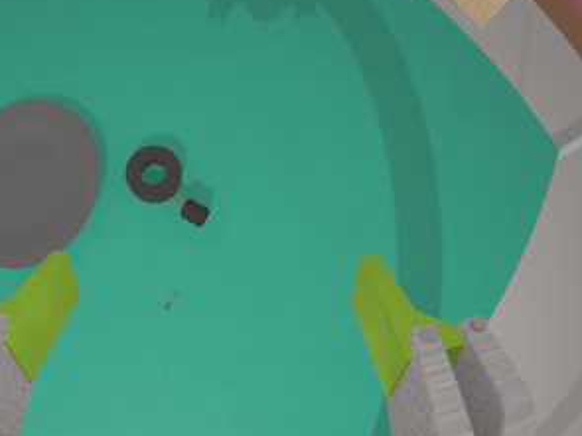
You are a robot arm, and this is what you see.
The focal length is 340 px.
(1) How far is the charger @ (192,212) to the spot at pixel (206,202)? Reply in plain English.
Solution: About 37 millimetres, straight-line.
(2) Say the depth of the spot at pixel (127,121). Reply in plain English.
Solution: 380 millimetres.
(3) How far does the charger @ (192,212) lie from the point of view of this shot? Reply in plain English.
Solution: About 354 millimetres from the camera.
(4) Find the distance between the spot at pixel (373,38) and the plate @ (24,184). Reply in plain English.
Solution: I get 601 millimetres.
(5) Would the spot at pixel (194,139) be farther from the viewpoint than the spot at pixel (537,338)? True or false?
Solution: false
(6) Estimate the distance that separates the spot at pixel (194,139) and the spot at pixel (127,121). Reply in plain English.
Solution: Around 92 millimetres.
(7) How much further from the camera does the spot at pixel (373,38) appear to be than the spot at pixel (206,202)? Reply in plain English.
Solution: 147 millimetres behind.
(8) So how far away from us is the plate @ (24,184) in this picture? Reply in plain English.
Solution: Approximately 319 millimetres.
